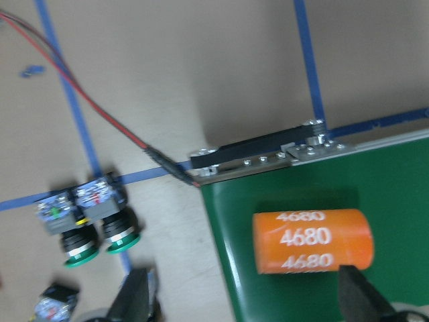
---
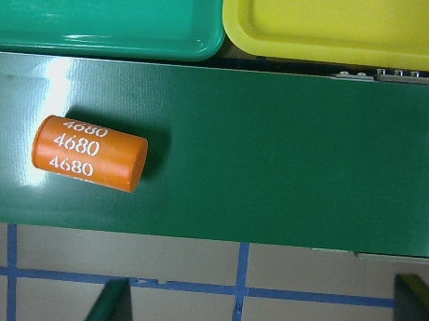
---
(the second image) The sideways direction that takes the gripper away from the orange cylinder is right.
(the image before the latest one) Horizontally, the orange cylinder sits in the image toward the right.
